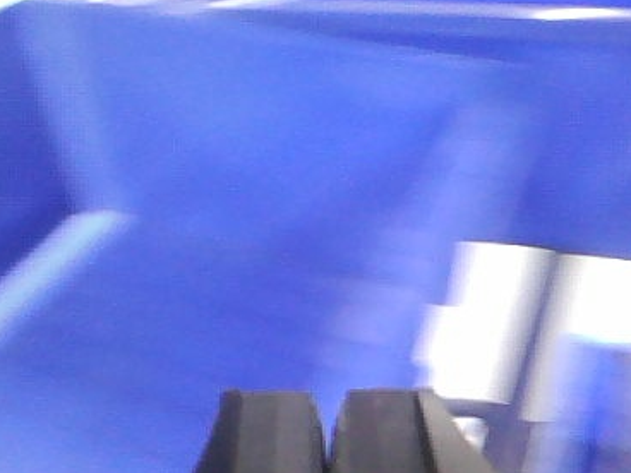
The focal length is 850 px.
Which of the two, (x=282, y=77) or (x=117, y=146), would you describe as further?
(x=117, y=146)

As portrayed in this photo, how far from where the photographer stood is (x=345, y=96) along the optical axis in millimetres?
497

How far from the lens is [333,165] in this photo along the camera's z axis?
0.52 metres

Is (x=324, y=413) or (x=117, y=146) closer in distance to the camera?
(x=324, y=413)

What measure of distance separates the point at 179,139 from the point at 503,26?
22.4 cm

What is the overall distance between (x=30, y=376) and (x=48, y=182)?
0.524ft

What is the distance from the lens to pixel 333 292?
54.5 cm

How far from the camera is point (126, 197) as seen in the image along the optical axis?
62.9 cm

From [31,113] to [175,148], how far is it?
10.4cm

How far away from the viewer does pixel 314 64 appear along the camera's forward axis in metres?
0.52

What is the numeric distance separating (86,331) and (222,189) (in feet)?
0.42

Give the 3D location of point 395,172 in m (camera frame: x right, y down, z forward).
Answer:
(0.048, -0.038, 0.505)

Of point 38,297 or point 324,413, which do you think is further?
point 38,297

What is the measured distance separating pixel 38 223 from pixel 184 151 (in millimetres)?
125

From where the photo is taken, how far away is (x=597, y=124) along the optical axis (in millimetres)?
529

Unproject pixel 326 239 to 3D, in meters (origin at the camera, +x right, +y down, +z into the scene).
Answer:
(0.007, 0.002, 0.531)

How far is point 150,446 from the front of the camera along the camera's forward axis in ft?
1.53

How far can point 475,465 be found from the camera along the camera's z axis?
0.10 meters

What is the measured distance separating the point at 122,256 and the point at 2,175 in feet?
0.32

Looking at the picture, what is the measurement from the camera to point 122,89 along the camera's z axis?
0.58 m

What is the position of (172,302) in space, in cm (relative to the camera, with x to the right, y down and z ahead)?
(-9.4, 4.4, 56.1)
